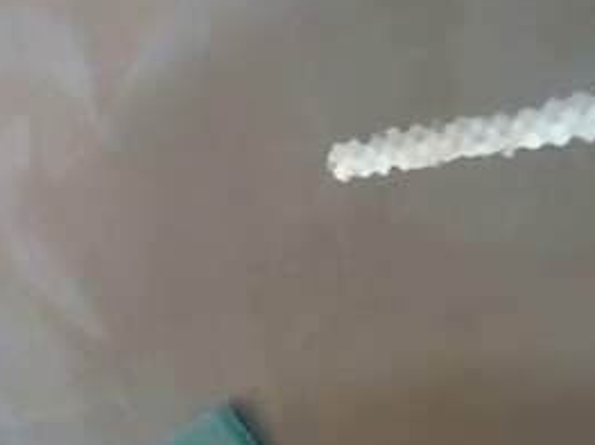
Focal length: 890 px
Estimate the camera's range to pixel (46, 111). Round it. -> 9 centimeters
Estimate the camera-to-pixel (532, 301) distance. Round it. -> 6 centimeters
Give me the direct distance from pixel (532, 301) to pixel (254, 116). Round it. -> 3 centimeters
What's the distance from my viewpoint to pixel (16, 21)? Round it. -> 9 centimeters
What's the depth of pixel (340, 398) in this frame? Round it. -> 8 centimeters
